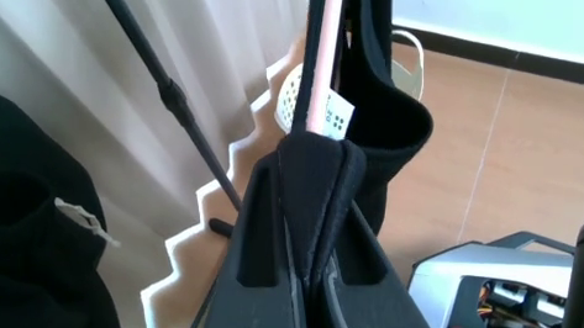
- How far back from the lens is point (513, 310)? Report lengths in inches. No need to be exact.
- 37 in
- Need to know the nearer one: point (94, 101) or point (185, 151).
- point (94, 101)
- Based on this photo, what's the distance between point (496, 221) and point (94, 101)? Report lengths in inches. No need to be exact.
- 45 in
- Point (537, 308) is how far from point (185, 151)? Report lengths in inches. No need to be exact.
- 38 in
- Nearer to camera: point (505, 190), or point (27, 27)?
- point (27, 27)
